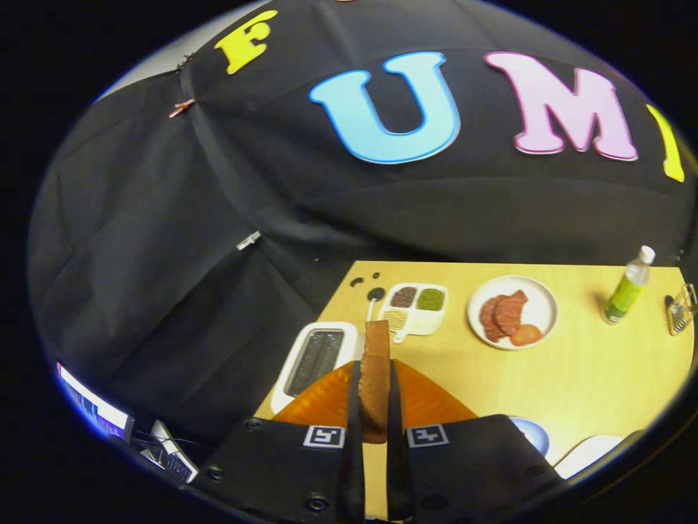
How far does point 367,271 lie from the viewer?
0.799 m

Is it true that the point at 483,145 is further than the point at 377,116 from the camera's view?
No

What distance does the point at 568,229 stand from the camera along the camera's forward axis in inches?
16.56

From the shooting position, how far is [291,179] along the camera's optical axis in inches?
28.43

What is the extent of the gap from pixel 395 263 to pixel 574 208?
0.585 metres

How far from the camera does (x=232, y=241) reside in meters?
0.844

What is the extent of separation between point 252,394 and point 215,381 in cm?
17.7

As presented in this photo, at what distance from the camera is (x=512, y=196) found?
1.497ft

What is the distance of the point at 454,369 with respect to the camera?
0.400 m

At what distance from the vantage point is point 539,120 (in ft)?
0.927

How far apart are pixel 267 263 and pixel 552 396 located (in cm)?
105.8

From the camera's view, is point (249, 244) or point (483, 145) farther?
point (249, 244)

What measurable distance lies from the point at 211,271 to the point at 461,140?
889mm

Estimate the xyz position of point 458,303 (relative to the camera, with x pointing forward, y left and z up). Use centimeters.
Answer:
(53.2, -26.6, -11.7)

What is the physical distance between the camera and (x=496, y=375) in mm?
345

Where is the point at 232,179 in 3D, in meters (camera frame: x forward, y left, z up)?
(0.791, 0.457, 0.363)

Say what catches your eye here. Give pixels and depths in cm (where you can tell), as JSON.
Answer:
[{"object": "blue-rimmed plate", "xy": [536, 434]}, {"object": "wooden table", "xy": [595, 378]}, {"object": "white toaster", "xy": [315, 358], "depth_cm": 36.8}, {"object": "small divided white tray", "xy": [414, 327], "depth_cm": 51.5}, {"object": "white plate", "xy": [543, 300], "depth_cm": 40.5}, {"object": "green bottle", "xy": [627, 290]}]
